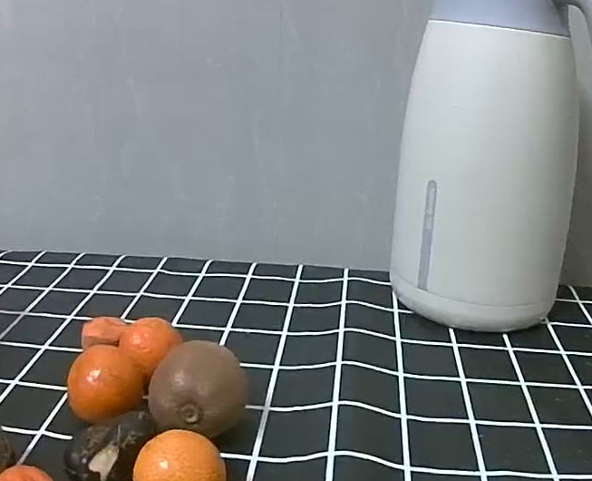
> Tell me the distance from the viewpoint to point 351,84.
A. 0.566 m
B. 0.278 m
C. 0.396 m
A.
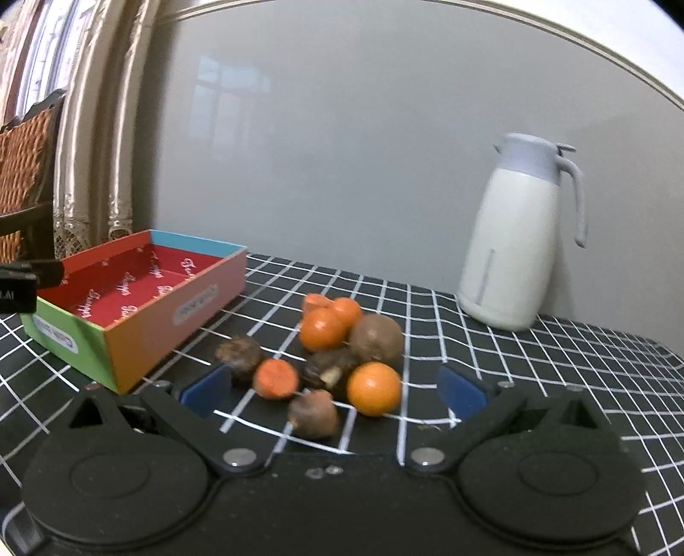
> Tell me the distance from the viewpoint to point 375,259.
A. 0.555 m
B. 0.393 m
A.
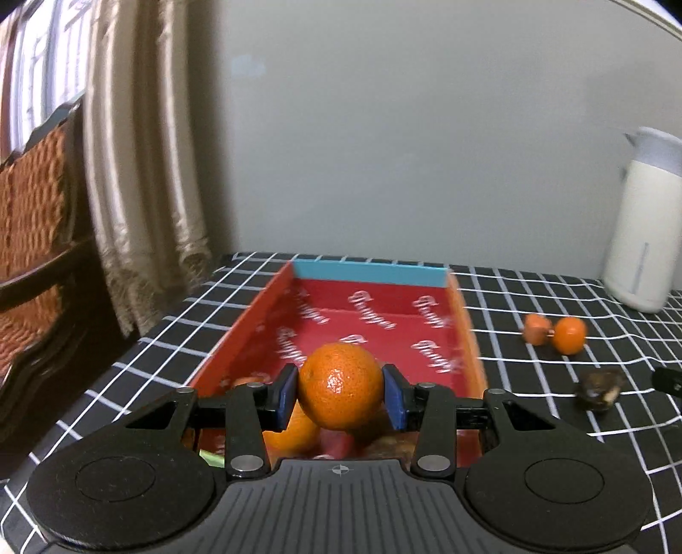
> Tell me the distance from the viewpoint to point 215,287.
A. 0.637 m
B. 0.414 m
B.
